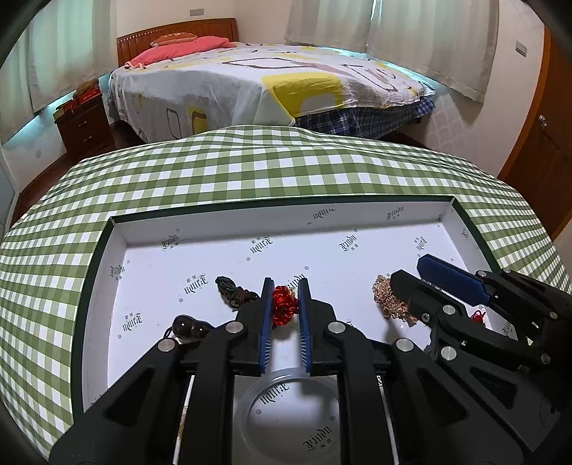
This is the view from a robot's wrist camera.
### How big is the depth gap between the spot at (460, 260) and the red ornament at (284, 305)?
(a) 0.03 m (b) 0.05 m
(b) 0.05 m

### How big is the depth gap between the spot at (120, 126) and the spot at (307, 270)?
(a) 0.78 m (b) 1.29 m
(b) 1.29 m

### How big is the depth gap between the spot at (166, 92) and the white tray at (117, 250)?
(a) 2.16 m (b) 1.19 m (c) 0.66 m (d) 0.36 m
(d) 0.36 m

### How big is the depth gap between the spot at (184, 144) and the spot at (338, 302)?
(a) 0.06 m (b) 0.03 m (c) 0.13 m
(c) 0.13 m

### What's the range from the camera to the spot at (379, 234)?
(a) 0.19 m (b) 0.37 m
(a) 0.19 m

